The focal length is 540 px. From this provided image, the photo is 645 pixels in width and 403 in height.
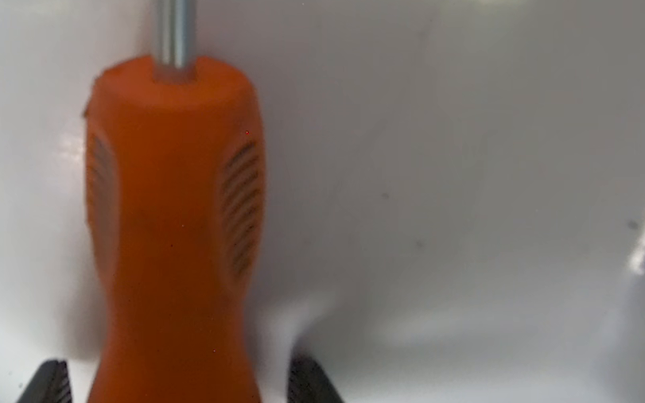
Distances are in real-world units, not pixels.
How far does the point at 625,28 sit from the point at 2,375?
0.124 meters

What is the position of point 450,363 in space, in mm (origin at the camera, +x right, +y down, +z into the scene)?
(21, 26, 111)

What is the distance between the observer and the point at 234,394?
0.083m

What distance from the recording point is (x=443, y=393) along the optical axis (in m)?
0.116

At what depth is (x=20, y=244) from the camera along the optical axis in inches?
3.61

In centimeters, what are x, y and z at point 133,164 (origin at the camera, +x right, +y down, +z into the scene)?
(-2.3, -0.4, 6.4)

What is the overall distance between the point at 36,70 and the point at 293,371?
0.067 metres

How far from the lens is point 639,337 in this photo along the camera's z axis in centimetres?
10.1

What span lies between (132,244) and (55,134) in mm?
25

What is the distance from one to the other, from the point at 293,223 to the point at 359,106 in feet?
0.072

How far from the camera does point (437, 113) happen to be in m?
0.081

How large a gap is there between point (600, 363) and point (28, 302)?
100 millimetres

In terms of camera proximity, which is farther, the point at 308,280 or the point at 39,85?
the point at 308,280

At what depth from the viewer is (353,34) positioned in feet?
0.241

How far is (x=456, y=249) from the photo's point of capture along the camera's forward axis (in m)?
0.096

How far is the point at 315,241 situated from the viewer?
0.094 m

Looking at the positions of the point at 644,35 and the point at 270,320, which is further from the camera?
the point at 270,320

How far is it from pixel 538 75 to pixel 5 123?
0.078 meters

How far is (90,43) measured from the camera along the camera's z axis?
70mm

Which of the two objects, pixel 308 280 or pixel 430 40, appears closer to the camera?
pixel 430 40

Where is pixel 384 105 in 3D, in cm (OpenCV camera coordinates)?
(0.8, -1.3, 8.0)
